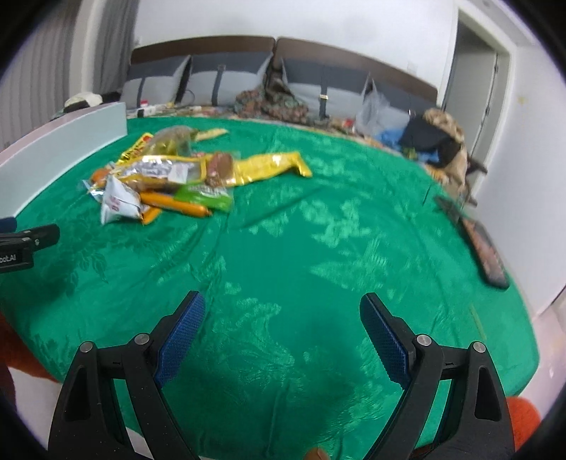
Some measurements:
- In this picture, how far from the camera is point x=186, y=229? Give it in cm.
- Looks like 21.1 cm.
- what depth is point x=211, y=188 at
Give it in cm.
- About 23.6 cm from the camera.
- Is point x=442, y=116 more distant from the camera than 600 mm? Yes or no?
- yes
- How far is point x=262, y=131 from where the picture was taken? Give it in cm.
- 54.0 cm, roughly.
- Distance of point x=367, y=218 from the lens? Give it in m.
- I'd say 0.281 m.
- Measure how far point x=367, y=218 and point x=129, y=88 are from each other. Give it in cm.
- They're about 192.4 cm apart.
